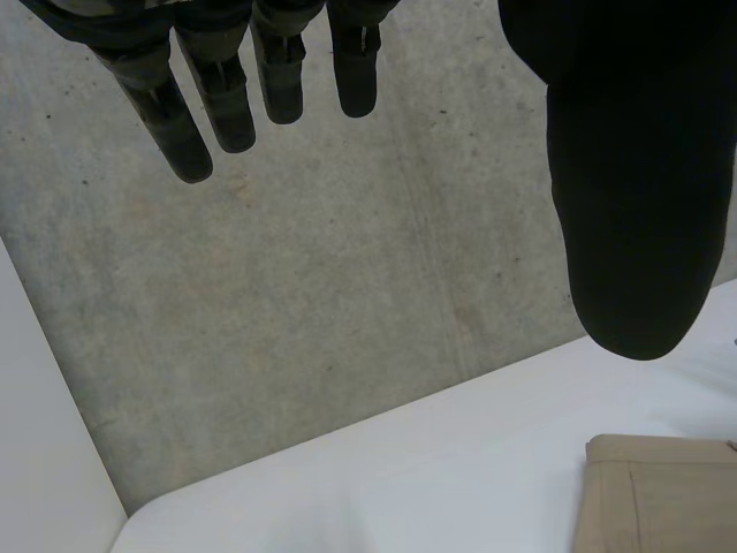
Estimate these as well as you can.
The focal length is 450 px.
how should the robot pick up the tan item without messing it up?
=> pinch an edge and lift gently
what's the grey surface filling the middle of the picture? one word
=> floor
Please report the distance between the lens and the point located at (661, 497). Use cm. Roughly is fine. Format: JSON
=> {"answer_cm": 38}
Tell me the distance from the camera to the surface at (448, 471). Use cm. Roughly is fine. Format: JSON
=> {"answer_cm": 53}
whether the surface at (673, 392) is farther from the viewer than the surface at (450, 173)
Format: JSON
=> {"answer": false}
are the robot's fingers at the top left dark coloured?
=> yes, they're dark
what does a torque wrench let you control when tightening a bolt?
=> how tight it gets
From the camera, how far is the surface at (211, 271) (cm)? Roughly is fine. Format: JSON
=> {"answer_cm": 66}
